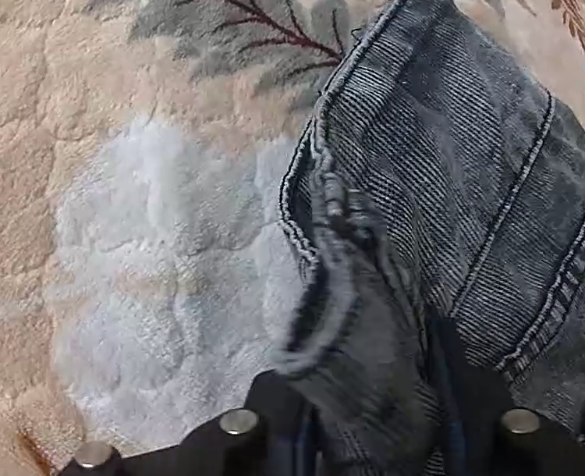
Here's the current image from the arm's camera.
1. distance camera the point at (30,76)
Estimated at 11 centimetres.
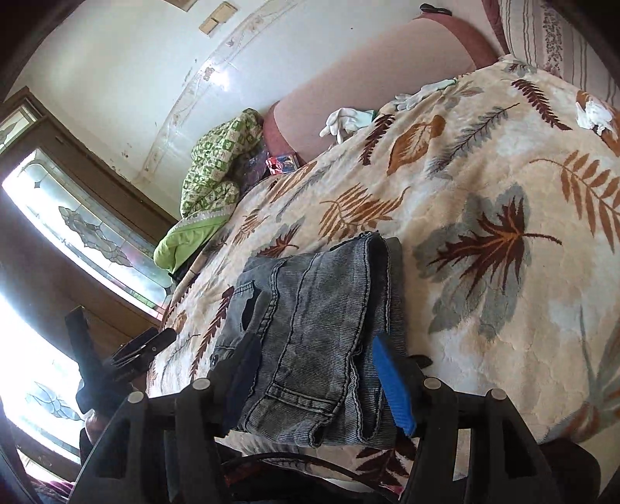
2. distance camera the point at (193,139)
Estimated at 94 centimetres.
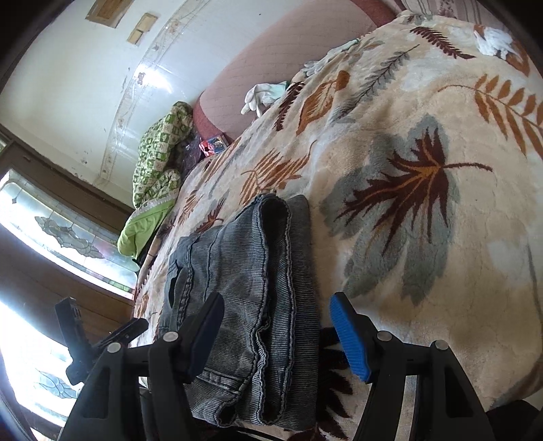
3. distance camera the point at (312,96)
Estimated at 33 centimetres.
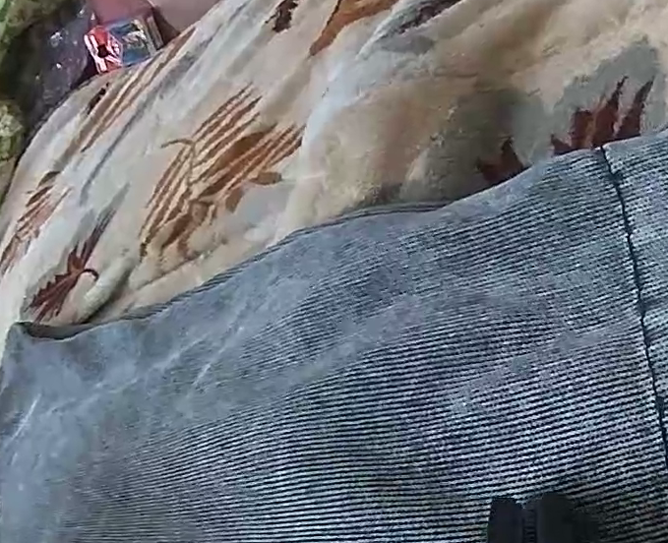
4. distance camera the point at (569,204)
Estimated at 14 centimetres.
